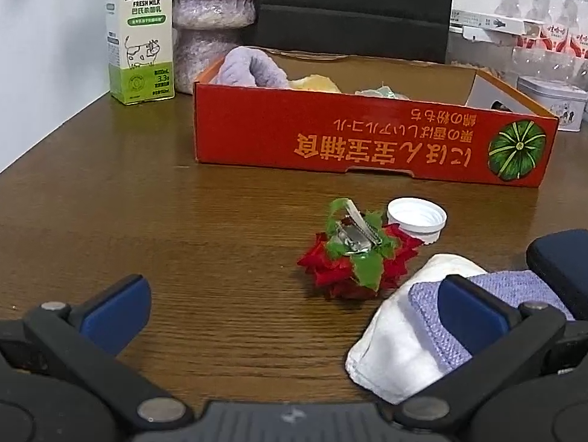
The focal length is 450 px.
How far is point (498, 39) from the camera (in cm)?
56.1
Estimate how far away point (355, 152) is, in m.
0.378
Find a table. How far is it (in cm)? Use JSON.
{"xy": [68, 187], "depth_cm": 33.2}
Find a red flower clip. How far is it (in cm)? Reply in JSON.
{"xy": [357, 259], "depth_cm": 21.3}
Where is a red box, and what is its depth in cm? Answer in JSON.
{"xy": [369, 138], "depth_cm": 37.2}
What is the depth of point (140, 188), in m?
0.341
